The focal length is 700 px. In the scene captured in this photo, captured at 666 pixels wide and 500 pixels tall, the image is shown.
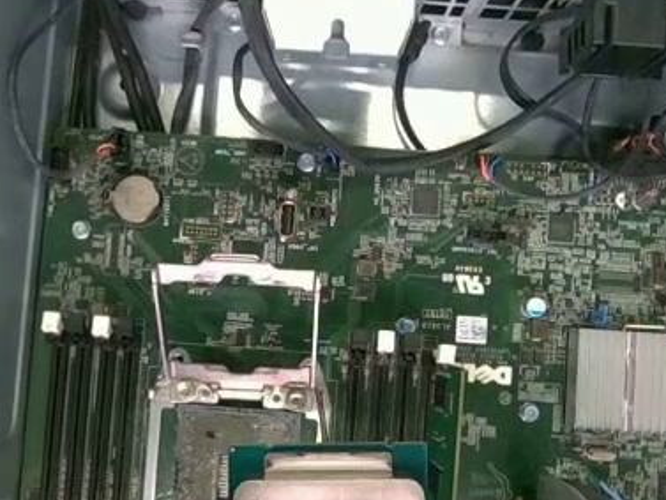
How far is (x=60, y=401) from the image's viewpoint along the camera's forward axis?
0.283 metres

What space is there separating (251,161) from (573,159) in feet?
0.464

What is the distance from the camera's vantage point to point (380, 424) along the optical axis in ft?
0.945

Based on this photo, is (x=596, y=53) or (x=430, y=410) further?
(x=430, y=410)

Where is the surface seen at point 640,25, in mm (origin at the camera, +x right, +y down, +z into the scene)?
(99, -73, 234)

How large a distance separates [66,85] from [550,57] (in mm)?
220

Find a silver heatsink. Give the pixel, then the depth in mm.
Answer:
(628, 377), 289 mm

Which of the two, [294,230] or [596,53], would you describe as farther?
[294,230]

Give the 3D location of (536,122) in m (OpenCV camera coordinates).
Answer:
(0.090, -0.056, 0.319)

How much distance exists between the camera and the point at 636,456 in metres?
0.295

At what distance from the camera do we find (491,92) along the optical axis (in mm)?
322

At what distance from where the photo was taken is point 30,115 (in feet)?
0.917

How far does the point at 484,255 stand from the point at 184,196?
13.0 centimetres

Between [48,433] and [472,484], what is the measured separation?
17.7cm

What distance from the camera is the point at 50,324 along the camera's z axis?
0.895ft

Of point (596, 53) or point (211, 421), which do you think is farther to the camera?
point (211, 421)

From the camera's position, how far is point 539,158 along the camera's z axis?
1.007ft

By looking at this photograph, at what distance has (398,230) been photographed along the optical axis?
0.300 meters

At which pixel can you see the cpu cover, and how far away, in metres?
(239, 272), 0.247 metres
